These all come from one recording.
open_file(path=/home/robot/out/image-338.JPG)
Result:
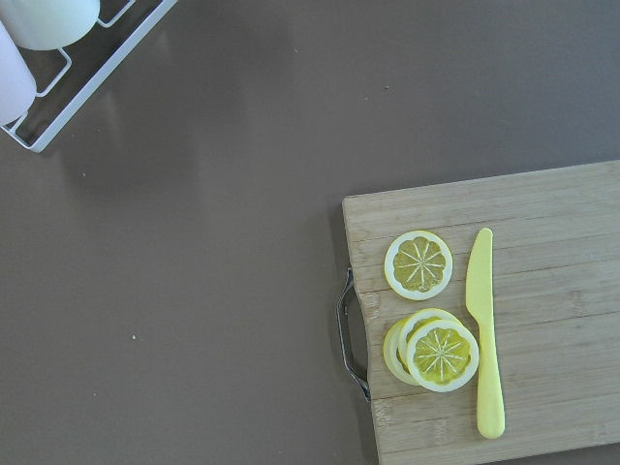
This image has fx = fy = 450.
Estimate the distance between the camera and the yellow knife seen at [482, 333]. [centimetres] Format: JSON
{"answer_cm": 37.4}
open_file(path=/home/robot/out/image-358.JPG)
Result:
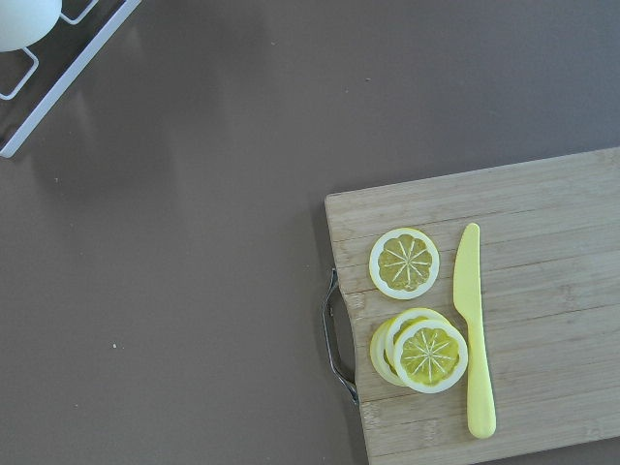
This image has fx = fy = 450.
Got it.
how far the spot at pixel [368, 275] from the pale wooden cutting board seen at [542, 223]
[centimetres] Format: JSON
{"answer_cm": 15.2}
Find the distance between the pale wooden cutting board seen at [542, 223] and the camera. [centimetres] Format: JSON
{"answer_cm": 37.8}
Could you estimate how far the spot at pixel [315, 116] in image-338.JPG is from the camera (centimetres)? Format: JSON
{"answer_cm": 41.4}
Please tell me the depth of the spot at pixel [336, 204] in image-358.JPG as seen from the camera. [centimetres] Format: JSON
{"answer_cm": 37.8}
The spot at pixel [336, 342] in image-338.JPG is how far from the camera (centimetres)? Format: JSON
{"answer_cm": 39.5}
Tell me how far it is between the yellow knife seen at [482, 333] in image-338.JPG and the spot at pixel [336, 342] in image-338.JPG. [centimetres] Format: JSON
{"answer_cm": 12.3}
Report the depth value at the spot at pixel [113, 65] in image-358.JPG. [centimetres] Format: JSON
{"answer_cm": 40.0}
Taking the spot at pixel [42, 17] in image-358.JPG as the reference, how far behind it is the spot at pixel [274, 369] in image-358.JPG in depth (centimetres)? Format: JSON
{"answer_cm": 7.4}
